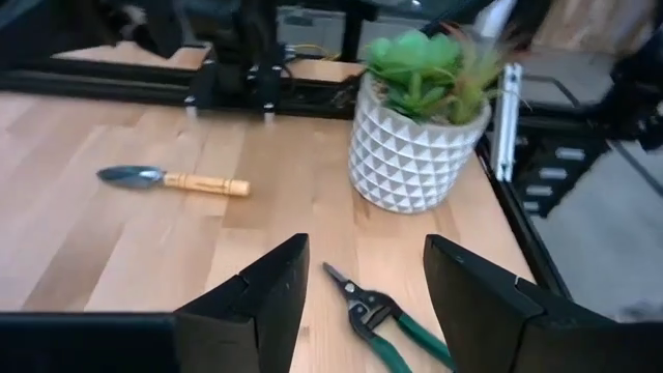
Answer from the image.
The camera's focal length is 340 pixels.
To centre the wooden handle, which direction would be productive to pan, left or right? Left
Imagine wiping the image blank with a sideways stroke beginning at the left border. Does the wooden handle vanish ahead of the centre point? Yes
